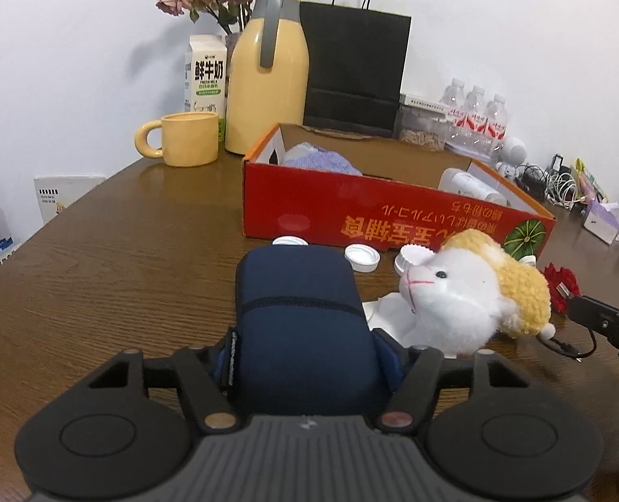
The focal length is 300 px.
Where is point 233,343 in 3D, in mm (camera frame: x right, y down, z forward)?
(-32, 39, 121)

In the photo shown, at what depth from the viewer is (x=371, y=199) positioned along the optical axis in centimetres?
24.2

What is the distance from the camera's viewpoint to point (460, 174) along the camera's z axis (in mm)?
329

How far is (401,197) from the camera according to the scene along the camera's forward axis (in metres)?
0.240

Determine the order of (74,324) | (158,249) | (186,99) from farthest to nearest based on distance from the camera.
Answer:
(186,99) > (158,249) > (74,324)

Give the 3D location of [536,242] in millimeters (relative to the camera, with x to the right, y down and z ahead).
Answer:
(249, -11, 262)

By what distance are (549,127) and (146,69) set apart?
1.158 metres

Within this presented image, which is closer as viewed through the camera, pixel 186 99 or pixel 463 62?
pixel 186 99

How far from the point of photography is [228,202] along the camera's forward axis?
33.1cm

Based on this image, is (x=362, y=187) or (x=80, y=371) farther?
(x=362, y=187)

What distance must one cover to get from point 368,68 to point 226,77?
29.0cm

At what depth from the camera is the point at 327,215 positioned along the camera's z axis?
9.92 inches

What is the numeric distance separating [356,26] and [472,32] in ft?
1.090

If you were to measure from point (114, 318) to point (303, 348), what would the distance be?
0.138m

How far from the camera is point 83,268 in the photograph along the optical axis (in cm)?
20.4

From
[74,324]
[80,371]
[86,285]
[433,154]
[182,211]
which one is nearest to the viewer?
[80,371]

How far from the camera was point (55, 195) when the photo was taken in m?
0.816

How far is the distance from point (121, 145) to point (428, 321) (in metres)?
0.932

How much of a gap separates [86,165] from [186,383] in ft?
3.414

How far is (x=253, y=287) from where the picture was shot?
15.0 centimetres

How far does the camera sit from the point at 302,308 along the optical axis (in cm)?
13.7

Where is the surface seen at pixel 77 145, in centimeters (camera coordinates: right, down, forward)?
(-76.3, -35.7, 72.9)
